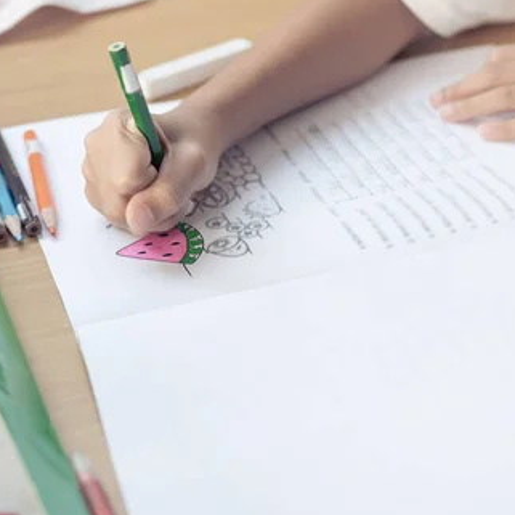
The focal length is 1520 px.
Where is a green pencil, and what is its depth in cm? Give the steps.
Position in the image: (137, 100)
Edge pixels: (114, 44), (161, 164)
Size in the image = √((161 - 114)² + (164 - 44)²) = 129 px
Real size ≈ 5.5 cm
Depth = focal length · real size / size in the image = 1520 · 5.5 / 129 = 64.8 cm
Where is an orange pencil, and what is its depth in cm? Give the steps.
Position in the image: (40, 182)
Edge pixels: (28, 130), (53, 235)
Size in the image = √((53 - 28)² + (235 - 130)²) = 108 px
Real size ≈ 5.0 cm
Depth = focal length · real size / size in the image = 1520 · 5.0 / 108 = 70.4 cm
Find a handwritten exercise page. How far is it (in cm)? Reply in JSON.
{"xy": [328, 193], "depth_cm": 71.2}
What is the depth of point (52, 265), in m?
0.66
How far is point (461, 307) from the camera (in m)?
0.63
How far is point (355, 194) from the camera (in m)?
0.71
